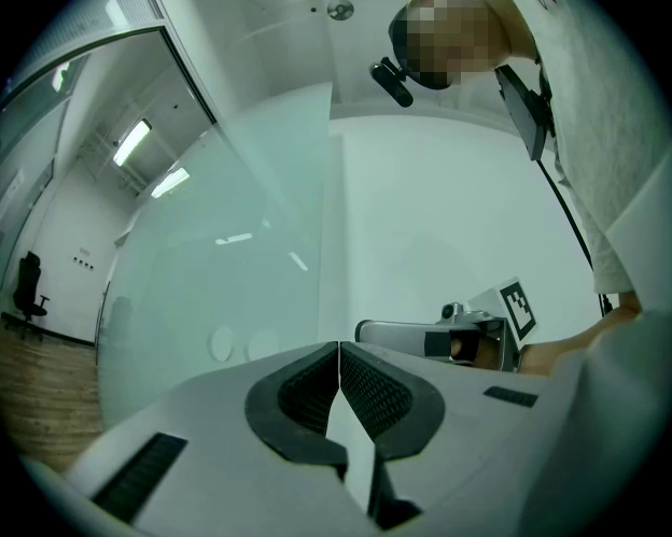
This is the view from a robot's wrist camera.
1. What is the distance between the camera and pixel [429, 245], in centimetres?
roughly 49.6 centimetres
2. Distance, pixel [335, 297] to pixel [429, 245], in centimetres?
roughly 35.3 centimetres
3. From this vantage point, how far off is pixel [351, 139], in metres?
roughly 0.797 metres
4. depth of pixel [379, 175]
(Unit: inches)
roughly 25.3 inches
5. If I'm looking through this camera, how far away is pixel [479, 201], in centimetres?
roughly 52.4 centimetres
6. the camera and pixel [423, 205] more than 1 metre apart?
no
